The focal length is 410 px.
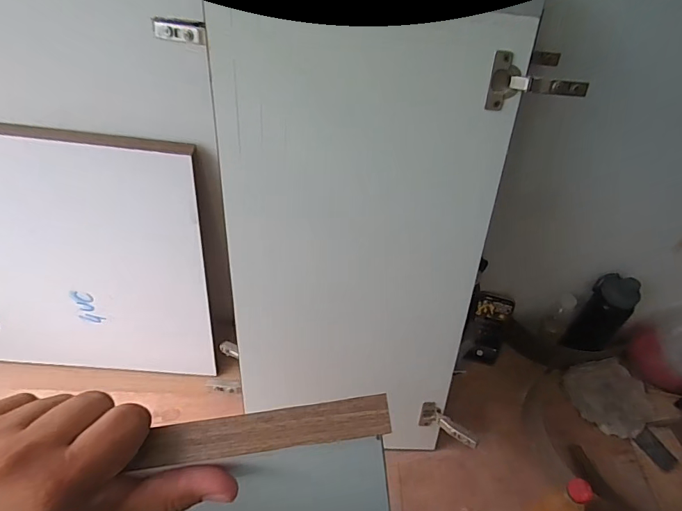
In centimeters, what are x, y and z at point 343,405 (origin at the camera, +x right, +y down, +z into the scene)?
(0.3, 8.6, 23.6)

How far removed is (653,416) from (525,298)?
351 mm

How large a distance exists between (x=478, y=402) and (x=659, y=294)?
45.0 cm

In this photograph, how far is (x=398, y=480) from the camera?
70.5cm

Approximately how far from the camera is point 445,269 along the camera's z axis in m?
0.591

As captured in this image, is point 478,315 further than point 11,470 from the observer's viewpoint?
Yes

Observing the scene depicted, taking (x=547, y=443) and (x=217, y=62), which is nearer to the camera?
(x=217, y=62)

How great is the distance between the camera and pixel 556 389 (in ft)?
2.739

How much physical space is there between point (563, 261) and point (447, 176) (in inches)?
16.34

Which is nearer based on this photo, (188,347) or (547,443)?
(547,443)

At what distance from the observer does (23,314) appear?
0.813 m

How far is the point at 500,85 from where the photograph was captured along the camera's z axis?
44.3cm

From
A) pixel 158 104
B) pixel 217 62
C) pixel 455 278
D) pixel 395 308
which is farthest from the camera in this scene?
pixel 158 104

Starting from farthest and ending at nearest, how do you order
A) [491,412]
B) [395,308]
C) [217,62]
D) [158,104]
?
[158,104], [491,412], [395,308], [217,62]

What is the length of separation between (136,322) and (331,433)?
0.723 meters

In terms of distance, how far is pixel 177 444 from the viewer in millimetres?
233

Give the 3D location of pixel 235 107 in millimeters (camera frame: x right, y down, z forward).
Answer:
(-118, -170, 484)

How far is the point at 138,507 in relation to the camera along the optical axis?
0.217m

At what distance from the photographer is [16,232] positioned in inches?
29.66

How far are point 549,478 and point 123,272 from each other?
86.6 centimetres

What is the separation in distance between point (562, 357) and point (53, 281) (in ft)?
3.345

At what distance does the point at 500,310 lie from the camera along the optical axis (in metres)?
0.848

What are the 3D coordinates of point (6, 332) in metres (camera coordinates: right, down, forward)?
(-0.616, 0.143, 0.835)
